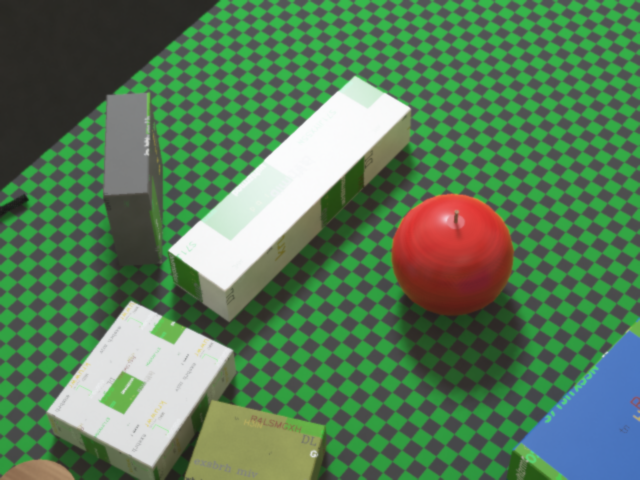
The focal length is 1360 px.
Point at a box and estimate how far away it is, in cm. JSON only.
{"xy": [289, 198], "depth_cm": 87.4}
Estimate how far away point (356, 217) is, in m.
0.91
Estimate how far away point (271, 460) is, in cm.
77.7
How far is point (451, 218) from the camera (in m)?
0.82
